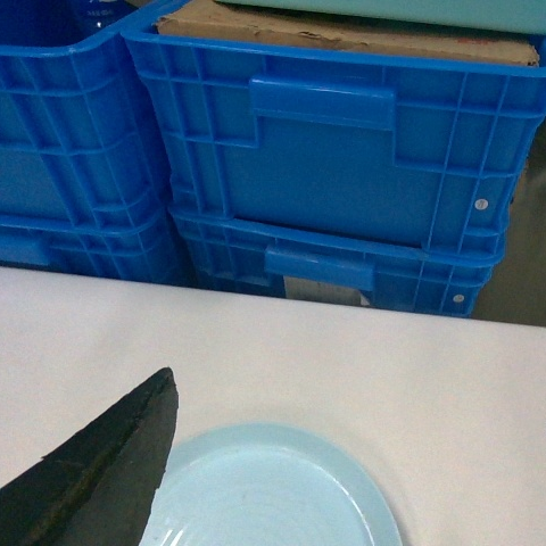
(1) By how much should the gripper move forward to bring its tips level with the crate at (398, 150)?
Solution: It's 0.272 metres.
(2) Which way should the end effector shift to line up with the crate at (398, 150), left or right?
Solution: I'm going with right.
